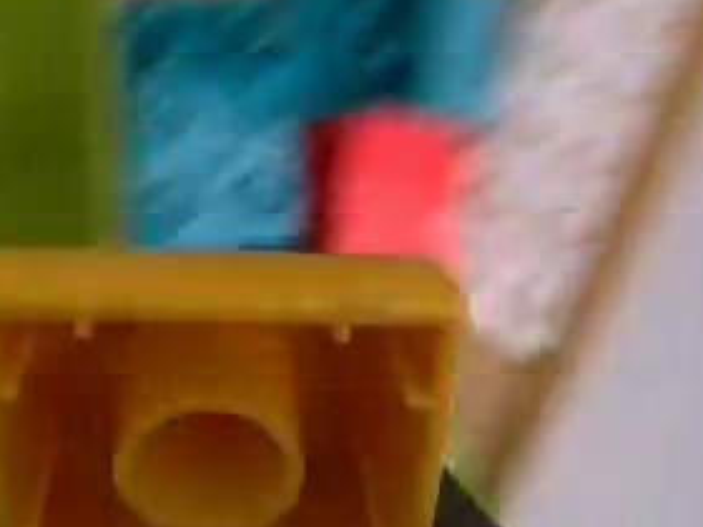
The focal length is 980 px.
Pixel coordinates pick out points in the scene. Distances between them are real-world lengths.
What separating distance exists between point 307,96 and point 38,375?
0.417 ft

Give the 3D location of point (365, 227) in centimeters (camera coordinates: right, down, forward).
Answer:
(0.2, -0.7, 18.9)

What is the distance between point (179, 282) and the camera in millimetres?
68

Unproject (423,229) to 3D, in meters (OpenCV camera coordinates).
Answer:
(0.013, -0.007, 0.193)

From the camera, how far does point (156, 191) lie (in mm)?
184

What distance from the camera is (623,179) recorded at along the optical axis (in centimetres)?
23.9

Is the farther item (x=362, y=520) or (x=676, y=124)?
(x=676, y=124)

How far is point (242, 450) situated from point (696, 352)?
195 mm

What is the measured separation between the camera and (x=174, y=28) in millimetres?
187

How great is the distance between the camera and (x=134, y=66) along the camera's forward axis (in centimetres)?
18.4

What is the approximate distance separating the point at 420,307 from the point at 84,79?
11.2cm

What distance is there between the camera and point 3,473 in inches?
2.74

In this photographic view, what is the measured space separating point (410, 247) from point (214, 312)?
12.6 centimetres

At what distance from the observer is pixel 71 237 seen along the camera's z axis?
0.540 feet

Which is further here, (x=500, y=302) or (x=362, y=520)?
(x=500, y=302)

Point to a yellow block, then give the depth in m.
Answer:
(204, 397), 0.069 m

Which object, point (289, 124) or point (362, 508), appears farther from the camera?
point (289, 124)

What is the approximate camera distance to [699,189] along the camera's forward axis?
25.0 cm
